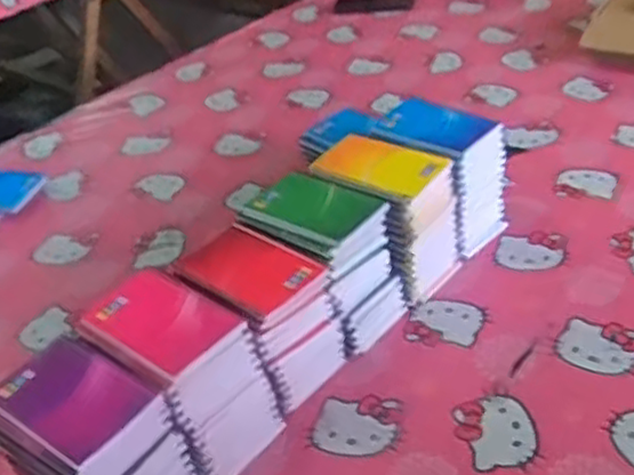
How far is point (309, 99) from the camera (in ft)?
4.472

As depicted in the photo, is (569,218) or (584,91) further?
(584,91)

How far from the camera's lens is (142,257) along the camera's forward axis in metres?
1.026

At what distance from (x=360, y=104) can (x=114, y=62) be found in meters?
1.663

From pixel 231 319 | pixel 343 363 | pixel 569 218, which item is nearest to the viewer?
pixel 231 319

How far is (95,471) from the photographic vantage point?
22.78 inches

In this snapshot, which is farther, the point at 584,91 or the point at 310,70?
the point at 310,70

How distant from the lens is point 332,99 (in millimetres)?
1397

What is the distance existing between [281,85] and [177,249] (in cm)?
50.0

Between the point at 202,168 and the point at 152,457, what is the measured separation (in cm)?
72.4

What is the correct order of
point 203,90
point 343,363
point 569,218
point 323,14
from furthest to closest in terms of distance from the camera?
point 323,14
point 203,90
point 569,218
point 343,363

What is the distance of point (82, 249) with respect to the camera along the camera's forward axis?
105.7 centimetres

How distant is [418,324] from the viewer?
852 millimetres

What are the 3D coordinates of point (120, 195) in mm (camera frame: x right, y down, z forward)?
(-291, -62, 1159)

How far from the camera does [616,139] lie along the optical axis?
115.7cm

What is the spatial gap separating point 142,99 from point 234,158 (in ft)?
0.916

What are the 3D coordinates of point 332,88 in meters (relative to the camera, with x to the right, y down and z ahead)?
(0.029, -0.273, 1.411)

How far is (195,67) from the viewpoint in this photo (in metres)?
1.546

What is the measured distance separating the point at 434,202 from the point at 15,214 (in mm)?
648

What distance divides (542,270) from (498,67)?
614 millimetres

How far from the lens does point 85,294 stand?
0.978 m

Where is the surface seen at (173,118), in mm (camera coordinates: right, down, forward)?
(-252, -209, 1367)
